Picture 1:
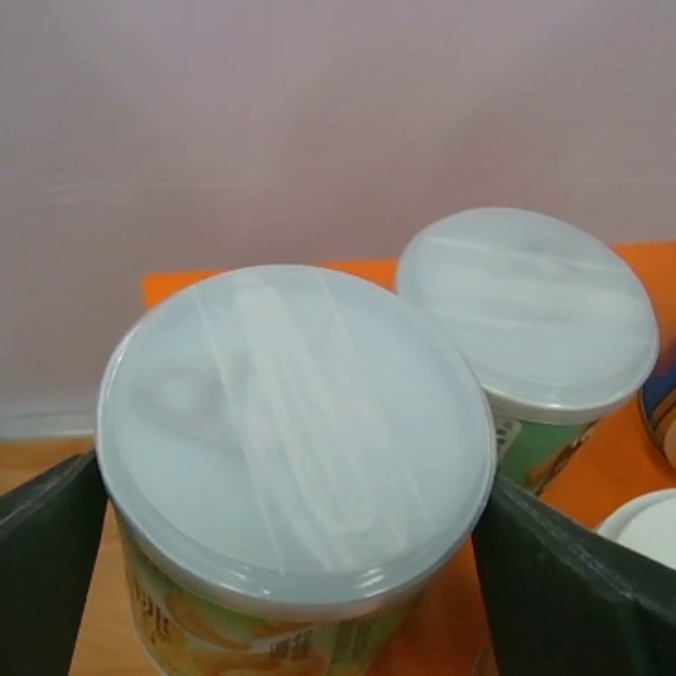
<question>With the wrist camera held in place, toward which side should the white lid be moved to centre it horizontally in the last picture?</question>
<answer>left</answer>
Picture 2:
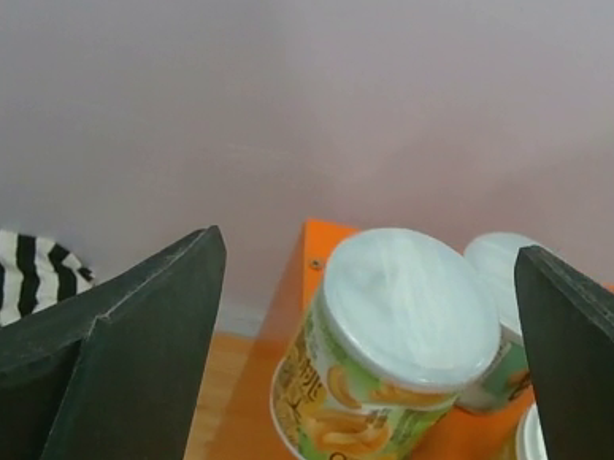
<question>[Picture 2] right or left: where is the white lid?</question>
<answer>right</answer>
